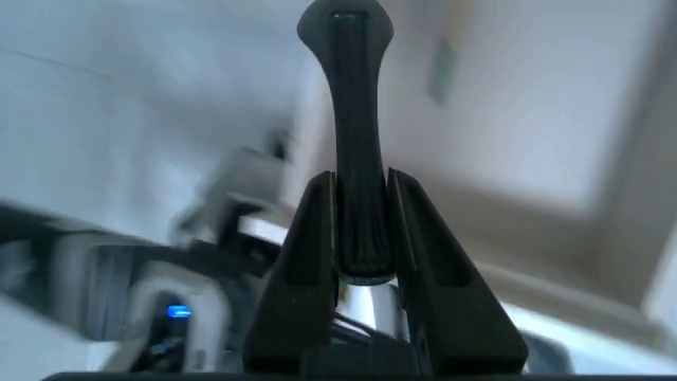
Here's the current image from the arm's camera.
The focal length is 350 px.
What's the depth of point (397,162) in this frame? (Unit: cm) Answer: 48.6 centimetres.
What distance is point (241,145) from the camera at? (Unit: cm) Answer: 99.8 centimetres.
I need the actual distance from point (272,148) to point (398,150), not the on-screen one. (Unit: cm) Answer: 55.1 centimetres.
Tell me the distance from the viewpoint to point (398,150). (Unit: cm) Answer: 48.8 centimetres.
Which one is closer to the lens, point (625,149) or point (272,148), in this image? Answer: Point (625,149).
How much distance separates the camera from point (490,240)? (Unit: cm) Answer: 46.5 centimetres.
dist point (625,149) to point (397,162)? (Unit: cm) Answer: 26.7 centimetres.
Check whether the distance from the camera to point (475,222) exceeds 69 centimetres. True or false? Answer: False.
